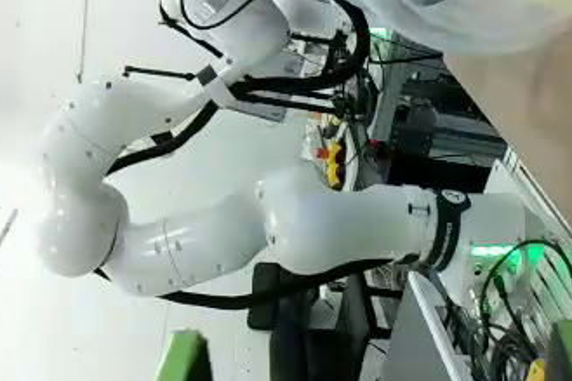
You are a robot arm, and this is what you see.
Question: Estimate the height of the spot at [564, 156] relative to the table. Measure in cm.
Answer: 0 centimetres

